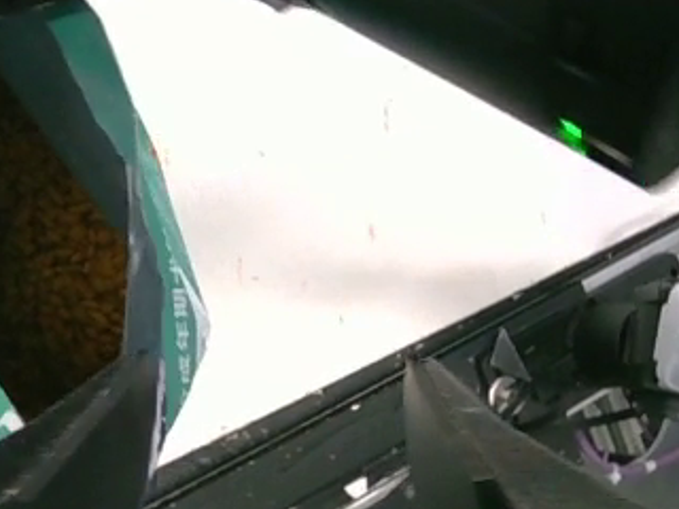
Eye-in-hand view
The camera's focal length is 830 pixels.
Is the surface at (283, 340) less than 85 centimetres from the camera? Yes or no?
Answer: Yes
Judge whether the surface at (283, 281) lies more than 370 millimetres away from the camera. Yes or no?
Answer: Yes
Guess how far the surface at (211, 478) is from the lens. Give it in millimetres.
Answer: About 534 millimetres
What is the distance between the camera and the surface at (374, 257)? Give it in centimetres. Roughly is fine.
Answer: About 58 centimetres
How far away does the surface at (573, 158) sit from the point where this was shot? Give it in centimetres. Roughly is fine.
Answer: About 65 centimetres
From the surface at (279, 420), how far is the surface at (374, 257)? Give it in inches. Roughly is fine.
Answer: About 5 inches
